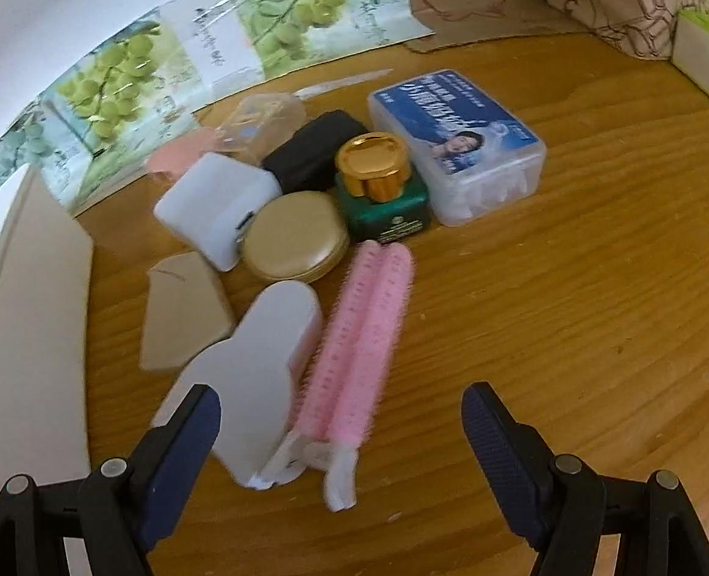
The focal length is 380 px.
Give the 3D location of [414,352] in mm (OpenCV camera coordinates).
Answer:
(25, 27, 153)

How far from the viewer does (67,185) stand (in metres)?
0.312

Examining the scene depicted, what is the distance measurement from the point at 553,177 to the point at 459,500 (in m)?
0.165

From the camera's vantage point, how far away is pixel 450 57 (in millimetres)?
252

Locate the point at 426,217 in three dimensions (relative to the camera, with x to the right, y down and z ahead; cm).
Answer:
(3.3, -3.2, 16.9)

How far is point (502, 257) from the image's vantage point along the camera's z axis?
0.164 m

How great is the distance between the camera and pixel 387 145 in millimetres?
154

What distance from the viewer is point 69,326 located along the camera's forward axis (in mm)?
185

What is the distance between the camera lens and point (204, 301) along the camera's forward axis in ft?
0.531

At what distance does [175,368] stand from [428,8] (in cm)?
37.5

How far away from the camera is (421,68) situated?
25.2cm

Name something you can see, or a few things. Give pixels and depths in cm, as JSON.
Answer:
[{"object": "blue label", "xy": [455, 143], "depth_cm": 15.7}, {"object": "white case", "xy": [214, 207], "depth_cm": 18.0}, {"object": "beige wedge", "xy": [181, 315], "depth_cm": 15.9}, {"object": "gold lid", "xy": [382, 189], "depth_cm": 15.3}, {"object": "gold round tin", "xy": [293, 235], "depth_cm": 17.5}, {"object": "black pouch", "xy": [315, 149], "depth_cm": 19.1}]

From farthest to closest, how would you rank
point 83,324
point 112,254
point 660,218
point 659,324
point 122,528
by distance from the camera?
1. point 112,254
2. point 83,324
3. point 660,218
4. point 659,324
5. point 122,528

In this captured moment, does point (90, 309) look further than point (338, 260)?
Yes

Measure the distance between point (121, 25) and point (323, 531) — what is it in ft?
1.299

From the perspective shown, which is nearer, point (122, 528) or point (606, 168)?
point (122, 528)

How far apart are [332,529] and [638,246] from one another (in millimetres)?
190

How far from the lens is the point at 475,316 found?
15.4 centimetres
